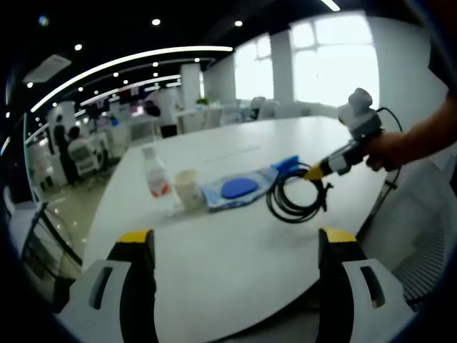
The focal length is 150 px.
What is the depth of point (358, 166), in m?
0.488
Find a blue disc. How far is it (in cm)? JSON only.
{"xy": [238, 187], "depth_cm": 41.9}
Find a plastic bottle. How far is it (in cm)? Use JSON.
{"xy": [156, 175], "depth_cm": 29.3}
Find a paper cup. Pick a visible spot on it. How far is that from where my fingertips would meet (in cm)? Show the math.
Where the fingertips would meet: pixel (231, 226), depth ≈ 12.4 cm
Paper cup: pixel (184, 182), depth ≈ 33.0 cm
Ahead = object depth − fingertip depth = 33.0 − 12.4 = 20.6 cm
Right of the fingertips ≈ -11.0 cm
Down from the fingertips ≈ -1.7 cm
Distance = √(ahead² + right² + down²) = √(20.6² + (-11.0)² + (-1.7)²) = 23.4 cm
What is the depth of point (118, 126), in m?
3.529
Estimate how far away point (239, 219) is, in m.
0.327
